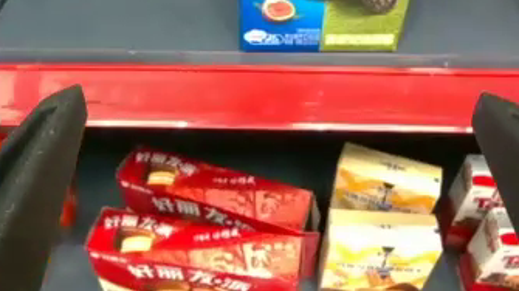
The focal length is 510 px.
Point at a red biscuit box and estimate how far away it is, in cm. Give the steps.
Position in the image: (206, 268)
Edge pixels: (87, 249), (297, 281)
Size in pixels = sqrt((297 - 87)^2 + (281 - 249)^2) = 212 px
Physical size: about 22.8 cm
Distance = focal length * physical size / size in pixels = 510 * 22.8 / 212 = 54.8 cm
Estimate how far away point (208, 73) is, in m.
0.303
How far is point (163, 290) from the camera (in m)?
0.579
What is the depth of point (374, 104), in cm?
31.1
